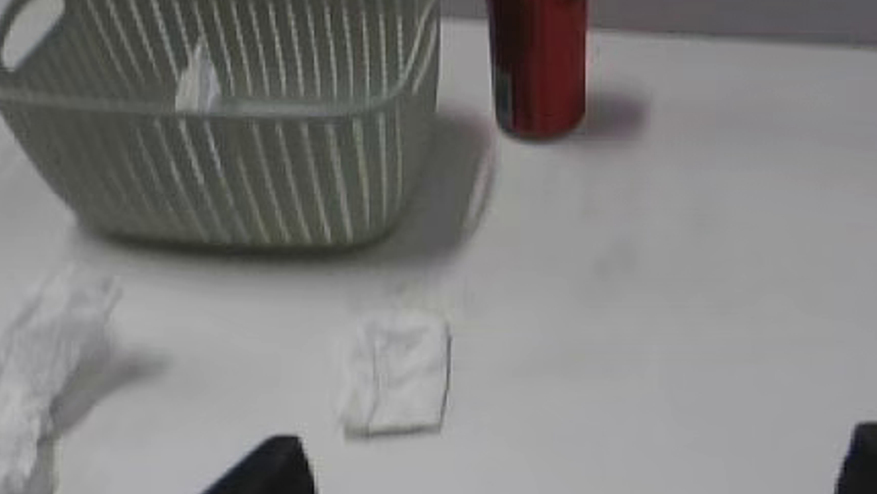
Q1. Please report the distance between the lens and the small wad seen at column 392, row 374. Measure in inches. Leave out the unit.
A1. 18.1

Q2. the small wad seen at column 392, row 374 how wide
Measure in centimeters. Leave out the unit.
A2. 4.8

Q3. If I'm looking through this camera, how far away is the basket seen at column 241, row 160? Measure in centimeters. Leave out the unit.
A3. 46.5

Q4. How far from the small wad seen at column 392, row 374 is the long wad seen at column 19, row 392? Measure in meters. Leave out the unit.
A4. 0.156

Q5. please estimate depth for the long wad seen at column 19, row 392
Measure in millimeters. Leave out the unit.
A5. 431

